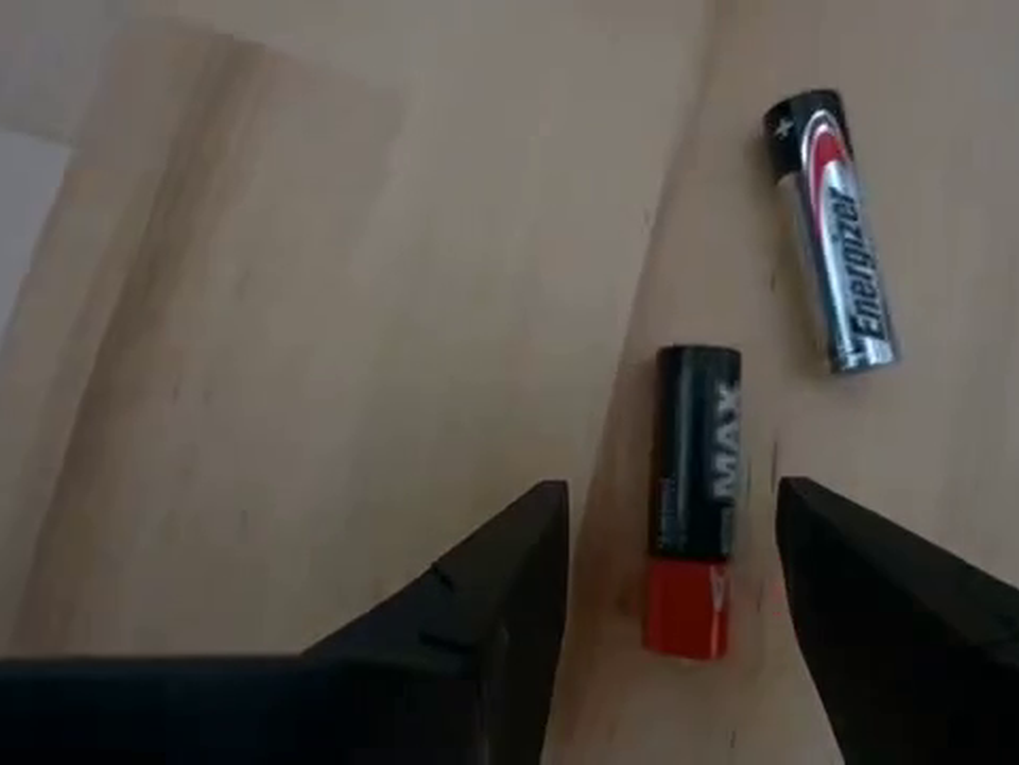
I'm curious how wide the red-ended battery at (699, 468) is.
about 1.4 cm
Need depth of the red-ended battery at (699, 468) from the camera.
about 11.2 cm
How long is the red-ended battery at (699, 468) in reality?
about 5.0 cm
